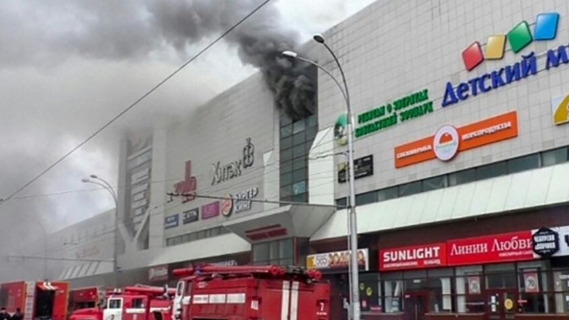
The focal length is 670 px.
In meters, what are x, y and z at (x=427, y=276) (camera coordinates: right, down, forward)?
(6.54, 5.32, 30.11)

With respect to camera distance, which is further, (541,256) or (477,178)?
(477,178)

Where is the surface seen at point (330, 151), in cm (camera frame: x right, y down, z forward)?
(260, -46, 3796)

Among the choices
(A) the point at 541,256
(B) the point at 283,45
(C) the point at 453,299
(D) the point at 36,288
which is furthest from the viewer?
(B) the point at 283,45

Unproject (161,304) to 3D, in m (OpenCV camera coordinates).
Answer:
(-4.63, 5.49, 25.58)

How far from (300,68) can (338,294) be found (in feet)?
46.5

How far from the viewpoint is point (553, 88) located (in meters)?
25.8

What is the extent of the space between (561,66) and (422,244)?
998 cm

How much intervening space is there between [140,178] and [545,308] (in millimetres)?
46670

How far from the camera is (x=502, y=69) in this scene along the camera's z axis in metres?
28.1

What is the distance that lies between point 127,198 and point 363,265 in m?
40.4

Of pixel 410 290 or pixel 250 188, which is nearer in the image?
pixel 410 290

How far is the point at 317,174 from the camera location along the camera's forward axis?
39.0m

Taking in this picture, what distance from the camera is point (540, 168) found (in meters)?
25.9

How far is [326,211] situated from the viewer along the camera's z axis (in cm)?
3700

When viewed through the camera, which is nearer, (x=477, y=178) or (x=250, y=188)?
(x=477, y=178)

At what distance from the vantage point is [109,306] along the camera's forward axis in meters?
27.1

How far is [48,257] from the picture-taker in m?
54.0

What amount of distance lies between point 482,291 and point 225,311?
14420mm

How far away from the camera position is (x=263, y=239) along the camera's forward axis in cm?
4092

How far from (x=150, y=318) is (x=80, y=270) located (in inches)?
2086

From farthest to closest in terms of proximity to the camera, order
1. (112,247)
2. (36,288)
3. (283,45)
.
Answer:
(112,247)
(283,45)
(36,288)

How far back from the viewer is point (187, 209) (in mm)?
55790
